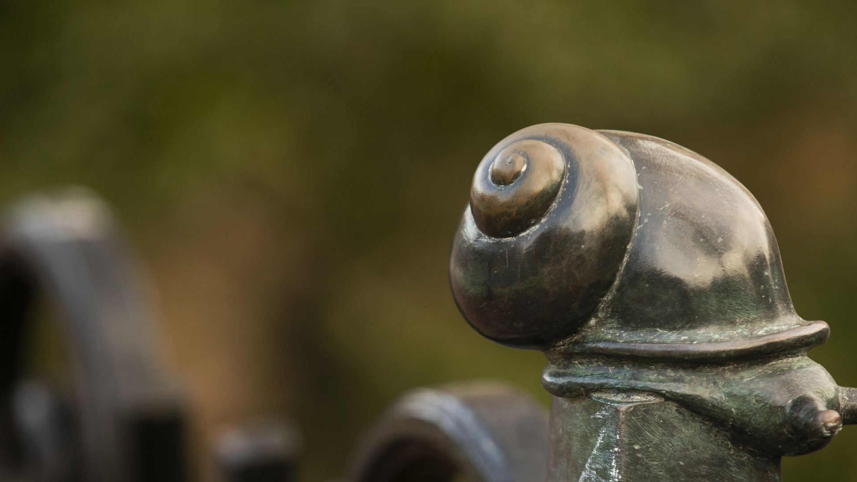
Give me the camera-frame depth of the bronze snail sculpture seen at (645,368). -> 41.4 cm
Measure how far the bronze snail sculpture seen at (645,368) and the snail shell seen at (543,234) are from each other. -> 4.2 cm
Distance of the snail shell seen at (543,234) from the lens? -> 40.9 cm
